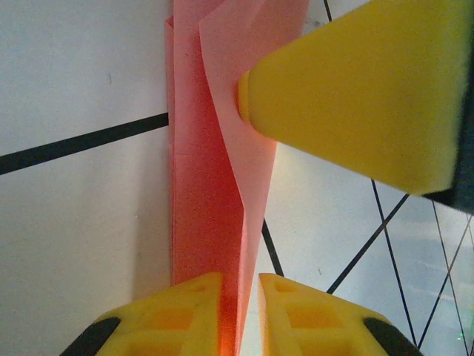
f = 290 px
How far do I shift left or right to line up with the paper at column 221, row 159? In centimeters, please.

0.6 to the left

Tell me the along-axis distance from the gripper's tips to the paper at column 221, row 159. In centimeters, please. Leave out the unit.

2.3

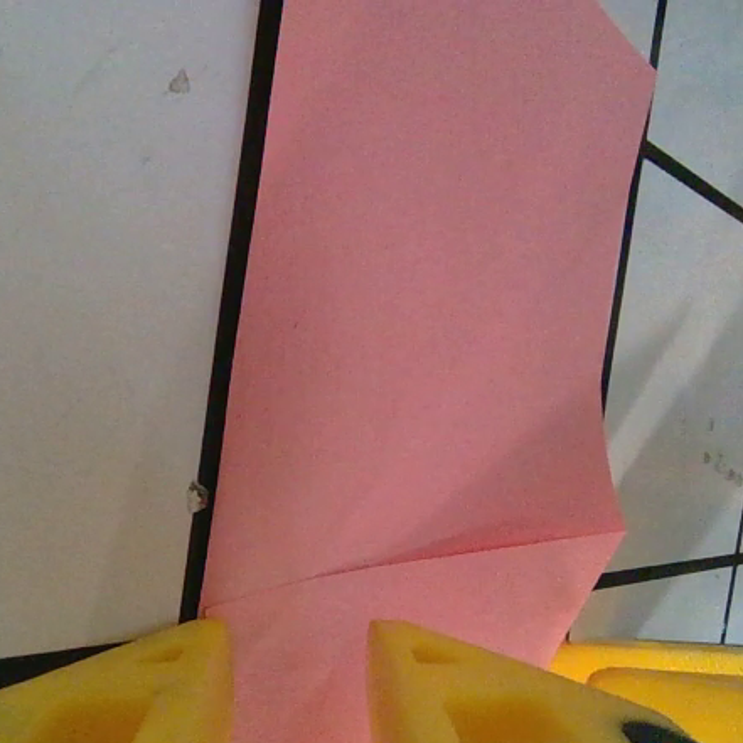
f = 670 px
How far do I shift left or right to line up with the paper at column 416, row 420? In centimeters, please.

2.1 to the right

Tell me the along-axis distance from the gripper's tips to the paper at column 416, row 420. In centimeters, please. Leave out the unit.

3.2

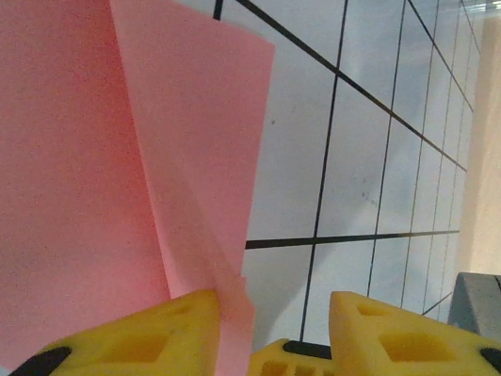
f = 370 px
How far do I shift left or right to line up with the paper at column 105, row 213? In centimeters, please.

5.0 to the left

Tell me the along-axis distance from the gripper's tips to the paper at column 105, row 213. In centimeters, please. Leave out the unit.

2.5

